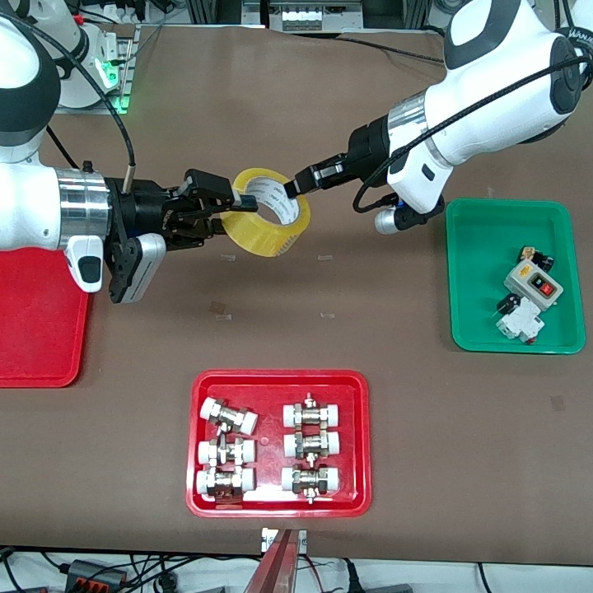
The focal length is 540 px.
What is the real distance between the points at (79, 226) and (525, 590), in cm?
95.0
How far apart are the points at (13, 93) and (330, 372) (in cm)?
73.7
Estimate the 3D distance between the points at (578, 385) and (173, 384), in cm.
79.9
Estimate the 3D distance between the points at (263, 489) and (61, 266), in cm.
62.7
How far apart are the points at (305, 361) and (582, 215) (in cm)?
68.8
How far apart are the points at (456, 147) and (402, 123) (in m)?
0.062
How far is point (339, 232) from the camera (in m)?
1.168
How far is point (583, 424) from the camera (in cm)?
103.5
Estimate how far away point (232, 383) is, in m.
1.059
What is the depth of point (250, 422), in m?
0.996
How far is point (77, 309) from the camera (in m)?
1.100
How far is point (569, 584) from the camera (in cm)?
94.7
